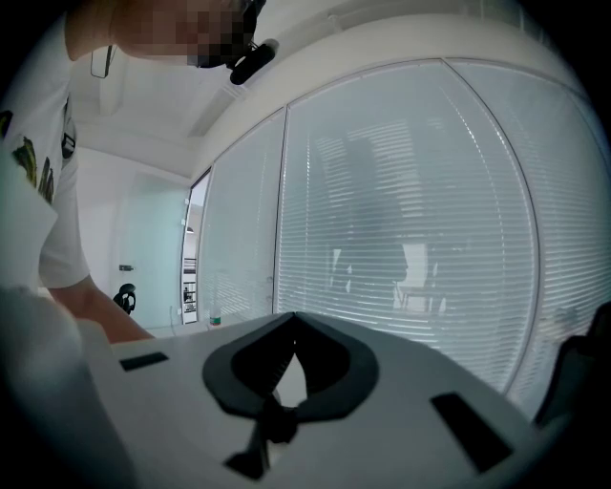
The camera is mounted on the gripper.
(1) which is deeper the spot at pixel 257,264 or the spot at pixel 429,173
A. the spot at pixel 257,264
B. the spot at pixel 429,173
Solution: A
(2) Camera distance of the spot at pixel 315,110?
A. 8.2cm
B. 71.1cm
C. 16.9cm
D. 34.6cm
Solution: B
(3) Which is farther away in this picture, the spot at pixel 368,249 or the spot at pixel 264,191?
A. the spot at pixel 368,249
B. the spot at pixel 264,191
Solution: B
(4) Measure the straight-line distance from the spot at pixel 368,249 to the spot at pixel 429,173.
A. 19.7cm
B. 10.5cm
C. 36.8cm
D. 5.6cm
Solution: C
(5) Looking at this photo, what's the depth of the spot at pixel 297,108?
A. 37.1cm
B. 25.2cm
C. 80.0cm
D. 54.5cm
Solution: C
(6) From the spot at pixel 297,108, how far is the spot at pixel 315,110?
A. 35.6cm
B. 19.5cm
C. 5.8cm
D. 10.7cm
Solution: B
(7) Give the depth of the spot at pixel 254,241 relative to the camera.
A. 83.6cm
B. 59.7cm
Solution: A
